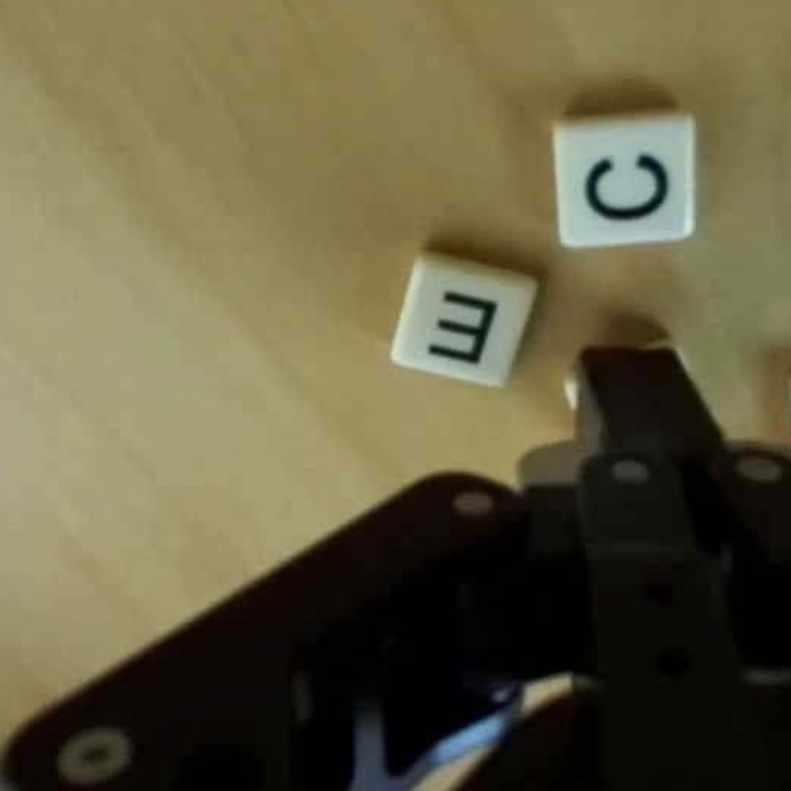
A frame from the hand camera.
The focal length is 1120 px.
is the tile located at (627, 157) thinner than 8mm across
A: No
B: Yes
A
